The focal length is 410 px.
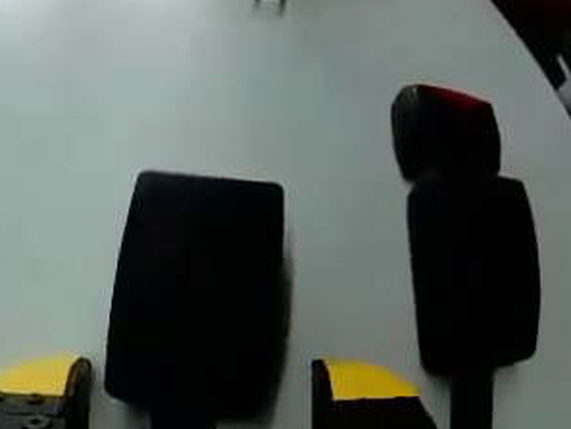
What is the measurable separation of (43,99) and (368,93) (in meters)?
0.175

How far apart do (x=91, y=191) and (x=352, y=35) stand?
18.7 centimetres

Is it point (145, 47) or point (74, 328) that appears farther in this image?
point (145, 47)

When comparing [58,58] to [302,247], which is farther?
[58,58]

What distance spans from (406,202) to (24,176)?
0.562 ft

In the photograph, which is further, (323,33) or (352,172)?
(323,33)

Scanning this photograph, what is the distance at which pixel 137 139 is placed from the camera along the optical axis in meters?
0.172

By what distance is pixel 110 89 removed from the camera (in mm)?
186

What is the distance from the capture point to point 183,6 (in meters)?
0.235

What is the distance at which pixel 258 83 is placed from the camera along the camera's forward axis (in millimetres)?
204

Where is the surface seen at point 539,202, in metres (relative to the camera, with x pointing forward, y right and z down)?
(0.197, 0.144, -0.002)

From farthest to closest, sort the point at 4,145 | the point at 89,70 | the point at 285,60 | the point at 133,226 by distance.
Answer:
the point at 285,60, the point at 89,70, the point at 4,145, the point at 133,226

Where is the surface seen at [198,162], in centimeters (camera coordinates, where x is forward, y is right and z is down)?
(17.2, -3.7, -2.2)

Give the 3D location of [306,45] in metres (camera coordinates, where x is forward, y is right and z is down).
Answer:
(0.229, 0.016, -0.100)

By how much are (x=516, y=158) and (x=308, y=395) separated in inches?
6.89

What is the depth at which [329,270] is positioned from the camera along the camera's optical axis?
0.157 m

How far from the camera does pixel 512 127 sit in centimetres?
22.6

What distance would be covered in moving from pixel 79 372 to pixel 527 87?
31.7 cm

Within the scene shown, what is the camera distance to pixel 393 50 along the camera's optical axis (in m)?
0.242

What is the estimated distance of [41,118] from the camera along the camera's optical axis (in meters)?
0.169

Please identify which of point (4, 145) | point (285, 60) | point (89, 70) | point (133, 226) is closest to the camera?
point (133, 226)

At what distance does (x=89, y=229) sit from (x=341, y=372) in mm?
107

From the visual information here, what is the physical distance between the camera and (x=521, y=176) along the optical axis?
0.674ft
